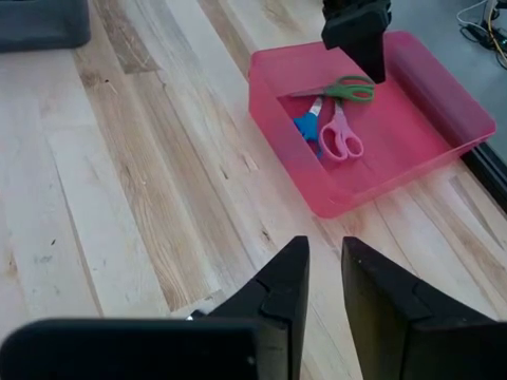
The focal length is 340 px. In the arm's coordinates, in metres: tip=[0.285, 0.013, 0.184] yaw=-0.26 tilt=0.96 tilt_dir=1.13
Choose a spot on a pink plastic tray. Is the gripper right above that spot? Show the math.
Pink plastic tray: at (424, 122)
Where the gripper would land: (241, 349)
Gap right in the image ~ 0.227 m
Gap up in the image ~ 0.301 m
Image right, in the arm's axes = (cos(yaw), sin(yaw)) = (cos(-0.26), sin(-0.26)) = (0.966, -0.257)
Image up, in the arm's axes = (-sin(yaw), cos(yaw)) = (0.257, 0.966)
Move = gap right * image right + gap up * image up = 0.227 * (0.966, -0.257) + 0.301 * (0.257, 0.966) = (0.297, 0.232) m
Target = tip + move = (0.285, 0.013) + (0.297, 0.232) = (0.582, 0.245) m
Length of the move = sqrt(0.297**2 + 0.232**2) = 0.377 m
Lined up (within 0.02 m)? 0.377 >= 0.02, so no
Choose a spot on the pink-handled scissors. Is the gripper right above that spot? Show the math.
Pink-handled scissors: at (337, 135)
Where the gripper would land: (241, 349)
Gap right in the image ~ 0.090 m
Gap up in the image ~ 0.235 m
Image right, in the arm's axes = (cos(yaw), sin(yaw)) = (cos(-0.26), sin(-0.26)) = (0.966, -0.257)
Image up, in the arm's axes = (-sin(yaw), cos(yaw)) = (0.257, 0.966)
Move = gap right * image right + gap up * image up = 0.090 * (0.966, -0.257) + 0.235 * (0.257, 0.966) = (0.147, 0.204) m
Target = tip + move = (0.285, 0.013) + (0.147, 0.204) = (0.432, 0.217) m
Length of the move = sqrt(0.147**2 + 0.204**2) = 0.251 m
Lined up (within 0.02 m)? 0.251 >= 0.02, so no
